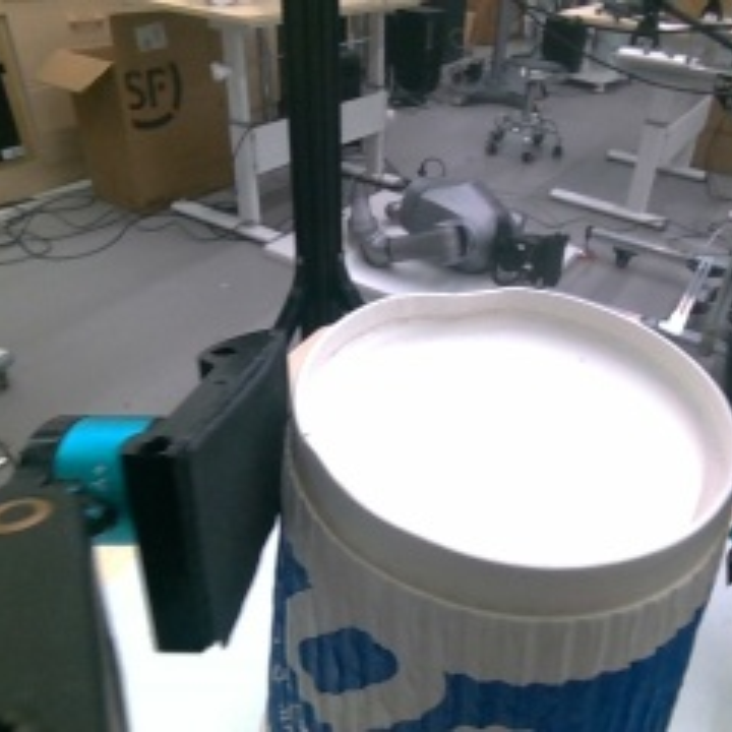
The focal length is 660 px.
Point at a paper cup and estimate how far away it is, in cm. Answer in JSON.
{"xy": [513, 462], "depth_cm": 8.9}
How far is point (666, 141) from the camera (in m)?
2.65
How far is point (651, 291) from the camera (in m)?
2.23
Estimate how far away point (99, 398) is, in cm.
157.0
